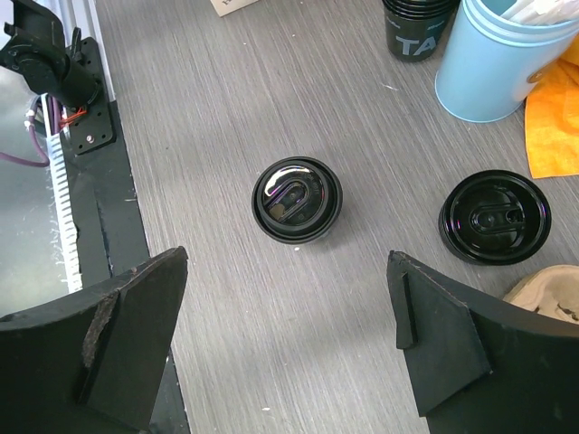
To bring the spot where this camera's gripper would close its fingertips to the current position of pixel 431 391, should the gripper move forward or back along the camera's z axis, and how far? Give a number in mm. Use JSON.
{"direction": "back", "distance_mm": 48}

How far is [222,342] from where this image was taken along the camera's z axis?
428mm

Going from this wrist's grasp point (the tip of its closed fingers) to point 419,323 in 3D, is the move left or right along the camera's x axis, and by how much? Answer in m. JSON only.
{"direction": "right", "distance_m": 0.044}

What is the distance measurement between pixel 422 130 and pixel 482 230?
0.155 m

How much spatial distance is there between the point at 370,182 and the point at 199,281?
249 millimetres

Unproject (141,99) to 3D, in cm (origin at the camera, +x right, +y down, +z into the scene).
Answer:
(-22.7, -17.7, 53.4)

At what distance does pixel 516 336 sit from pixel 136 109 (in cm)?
57.3

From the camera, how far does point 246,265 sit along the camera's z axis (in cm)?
44.4

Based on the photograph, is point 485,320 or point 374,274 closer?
point 485,320

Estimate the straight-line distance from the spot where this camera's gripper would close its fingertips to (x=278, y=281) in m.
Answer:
0.289

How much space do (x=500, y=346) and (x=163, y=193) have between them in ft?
1.569

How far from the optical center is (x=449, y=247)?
374mm

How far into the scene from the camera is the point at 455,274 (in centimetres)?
39.3

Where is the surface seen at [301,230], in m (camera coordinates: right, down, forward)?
(0.010, 0.012, 0.328)

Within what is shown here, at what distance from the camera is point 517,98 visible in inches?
15.02

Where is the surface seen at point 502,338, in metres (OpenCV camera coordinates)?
(0.041, 0.024, 0.068)

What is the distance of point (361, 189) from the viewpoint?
43.5 centimetres

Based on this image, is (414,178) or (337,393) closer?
(337,393)

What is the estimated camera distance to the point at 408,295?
121mm

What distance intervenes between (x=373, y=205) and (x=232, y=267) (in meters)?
0.191

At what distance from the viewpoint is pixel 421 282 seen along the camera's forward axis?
0.360 feet

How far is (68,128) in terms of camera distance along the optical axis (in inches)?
21.36

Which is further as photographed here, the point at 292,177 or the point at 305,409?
the point at 305,409

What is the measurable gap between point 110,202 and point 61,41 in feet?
0.709

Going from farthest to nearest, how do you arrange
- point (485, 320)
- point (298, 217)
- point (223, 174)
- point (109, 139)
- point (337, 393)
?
point (109, 139)
point (223, 174)
point (337, 393)
point (298, 217)
point (485, 320)

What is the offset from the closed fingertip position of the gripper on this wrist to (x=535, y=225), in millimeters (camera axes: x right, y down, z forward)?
(226, -10, 172)

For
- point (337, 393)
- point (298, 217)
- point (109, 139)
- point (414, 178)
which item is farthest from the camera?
point (109, 139)
